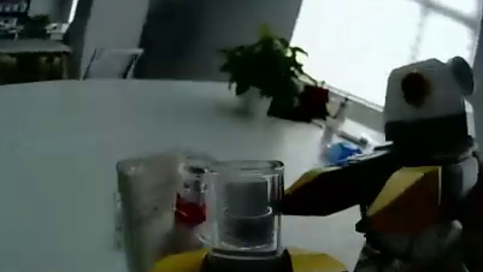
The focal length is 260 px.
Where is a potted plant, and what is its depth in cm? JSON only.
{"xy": [264, 69], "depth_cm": 96.2}
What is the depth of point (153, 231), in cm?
17.5
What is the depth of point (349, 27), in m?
2.003
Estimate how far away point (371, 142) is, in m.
1.254
